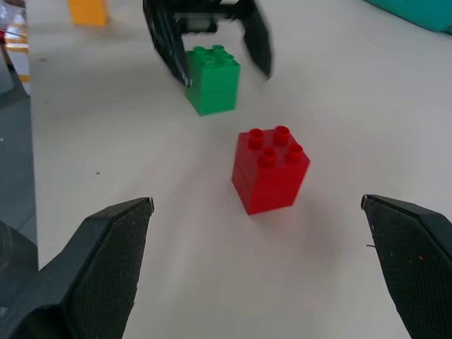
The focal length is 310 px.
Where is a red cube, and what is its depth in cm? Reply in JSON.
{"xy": [271, 163], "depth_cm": 15.9}
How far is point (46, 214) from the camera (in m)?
0.162
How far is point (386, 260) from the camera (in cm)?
8.9
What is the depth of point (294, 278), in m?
0.152
